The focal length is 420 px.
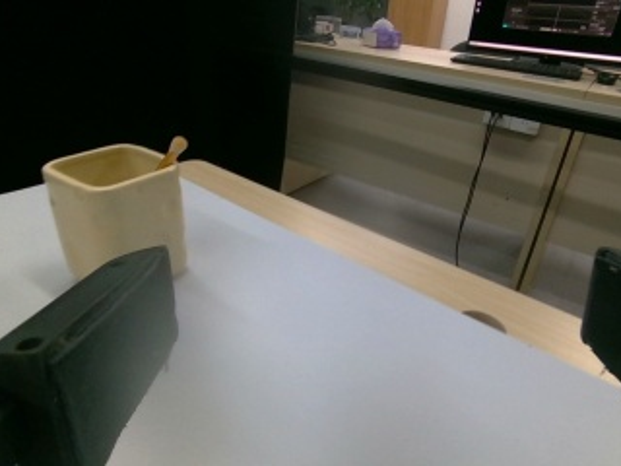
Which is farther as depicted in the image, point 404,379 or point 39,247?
point 39,247

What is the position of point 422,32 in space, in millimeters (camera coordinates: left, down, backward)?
(-556, -999, -2050)

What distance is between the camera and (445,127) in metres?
1.417

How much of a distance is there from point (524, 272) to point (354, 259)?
119.8 cm

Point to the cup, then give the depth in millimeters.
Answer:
(117, 206), 328 millimeters

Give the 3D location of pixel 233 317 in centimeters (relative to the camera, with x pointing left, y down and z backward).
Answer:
(6.5, 7.2, -36.6)

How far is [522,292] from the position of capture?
58.42 inches

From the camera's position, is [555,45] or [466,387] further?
[555,45]

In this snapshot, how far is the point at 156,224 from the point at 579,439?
0.353 meters

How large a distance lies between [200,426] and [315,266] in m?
0.198

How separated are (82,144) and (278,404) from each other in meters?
0.859

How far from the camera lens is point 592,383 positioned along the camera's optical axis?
0.310 metres

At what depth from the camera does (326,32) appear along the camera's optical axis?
1.885 meters

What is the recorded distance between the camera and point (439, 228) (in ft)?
6.147

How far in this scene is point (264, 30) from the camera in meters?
1.259

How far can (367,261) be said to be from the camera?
487 mm

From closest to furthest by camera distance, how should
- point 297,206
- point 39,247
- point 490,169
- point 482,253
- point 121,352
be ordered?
1. point 121,352
2. point 39,247
3. point 297,206
4. point 490,169
5. point 482,253

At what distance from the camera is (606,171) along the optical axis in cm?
118.0
